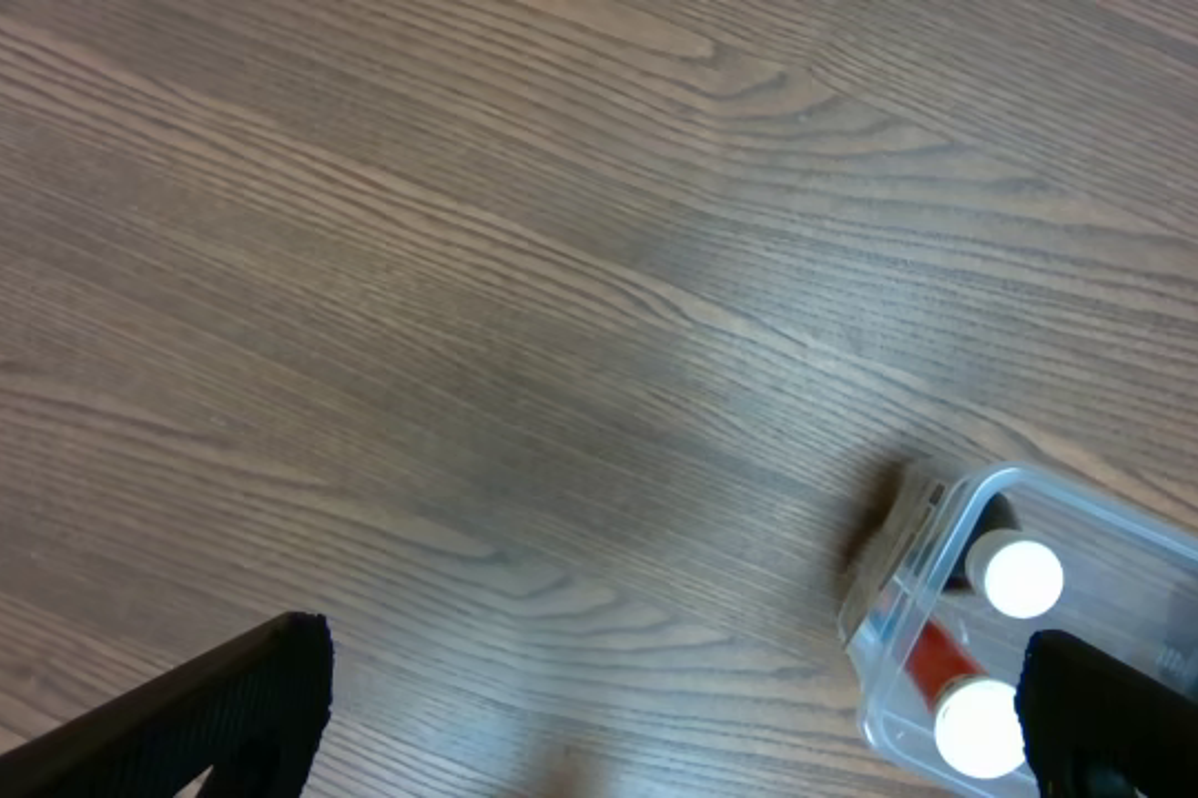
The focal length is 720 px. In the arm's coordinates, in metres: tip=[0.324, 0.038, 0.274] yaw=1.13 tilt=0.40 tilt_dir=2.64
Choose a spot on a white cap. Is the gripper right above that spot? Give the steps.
White cap: pixel (1012, 564)
Going straight down, the gripper lands at: (658, 435)
Gap right in the picture ≈ 0.130 m
Gap up in the picture ≈ -0.035 m
Picture right, in the arm's axes = (cos(yaw), sin(yaw)) = (cos(1.13), sin(1.13)) = (0.427, 0.904)
Picture up, in the arm's axes = (-sin(yaw), cos(yaw)) = (-0.904, 0.427)
Move = gap right * picture right + gap up * picture up = 0.130 * (0.427, 0.904) + (-0.035) * (-0.904, 0.427) = (0.087, 0.103) m
Goal = tip + move = (0.324, 0.038) + (0.087, 0.103) = (0.411, 0.141) m
Distance to move = sqrt(0.087^2 + 0.103^2) = 0.135 m
Lined up (within 0.02 m)? 0.135 >= 0.02, so no
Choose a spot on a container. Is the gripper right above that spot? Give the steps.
Container: pixel (1170, 601)
Going straight down, the gripper lands at: (658, 435)
Gap right in the picture ≈ 0.277 m
Gap up in the picture ≈ -0.088 m
Picture right, in the arm's axes = (cos(yaw), sin(yaw)) = (cos(1.13), sin(1.13)) = (0.427, 0.904)
Picture up, in the arm's axes = (-sin(yaw), cos(yaw)) = (-0.904, 0.427)
Move = gap right * picture right + gap up * picture up = 0.277 * (0.427, 0.904) + (-0.088) * (-0.904, 0.427) = (0.198, 0.213) m
Goal = tip + move = (0.324, 0.038) + (0.198, 0.213) = (0.522, 0.251) m
Distance to move = sqrt(0.198^2 + 0.213^2) = 0.291 m
Lined up (within 0.02 m)? 0.291 >= 0.02, so no
